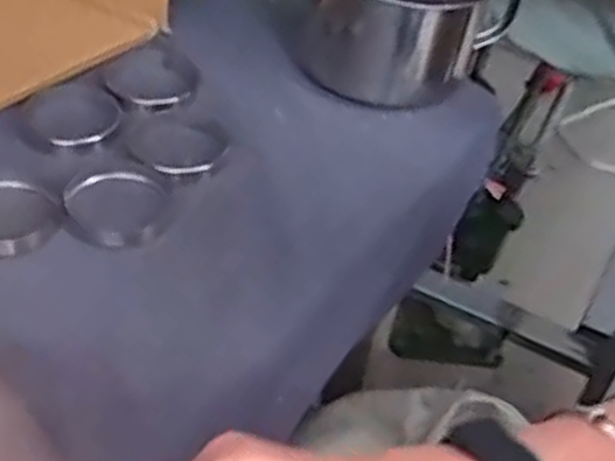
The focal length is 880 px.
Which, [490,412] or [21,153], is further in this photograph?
[490,412]

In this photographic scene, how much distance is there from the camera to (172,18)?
72.4 centimetres

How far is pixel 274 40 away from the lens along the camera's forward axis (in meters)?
0.731

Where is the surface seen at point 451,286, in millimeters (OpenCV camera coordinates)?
(154, 62, 991)

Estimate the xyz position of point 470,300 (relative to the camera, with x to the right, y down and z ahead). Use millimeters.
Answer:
(176, 77, 993)

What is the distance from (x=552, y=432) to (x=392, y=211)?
349mm

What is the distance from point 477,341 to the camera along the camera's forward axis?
116.6 centimetres

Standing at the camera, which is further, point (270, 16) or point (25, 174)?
point (270, 16)

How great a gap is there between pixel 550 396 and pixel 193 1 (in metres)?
0.686

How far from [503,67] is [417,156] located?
40.3 cm

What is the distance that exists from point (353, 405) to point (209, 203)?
24.1 cm

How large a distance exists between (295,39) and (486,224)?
38.9 centimetres

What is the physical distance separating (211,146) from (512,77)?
1.736ft

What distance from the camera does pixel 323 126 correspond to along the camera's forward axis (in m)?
0.649

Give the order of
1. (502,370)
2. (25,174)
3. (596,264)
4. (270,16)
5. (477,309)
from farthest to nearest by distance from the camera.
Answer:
(596,264), (502,370), (477,309), (270,16), (25,174)

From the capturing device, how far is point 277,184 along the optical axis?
0.610 meters

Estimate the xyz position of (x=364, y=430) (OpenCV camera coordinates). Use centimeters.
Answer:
(4.5, 15.9, 71.1)

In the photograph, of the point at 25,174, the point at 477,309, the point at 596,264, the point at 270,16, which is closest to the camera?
the point at 25,174

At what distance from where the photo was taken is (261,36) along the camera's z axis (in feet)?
2.417

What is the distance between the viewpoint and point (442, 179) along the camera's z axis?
0.734 meters

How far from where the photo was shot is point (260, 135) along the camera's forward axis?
2.079 ft

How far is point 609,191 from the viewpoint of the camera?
148.1cm

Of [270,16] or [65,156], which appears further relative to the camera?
[270,16]
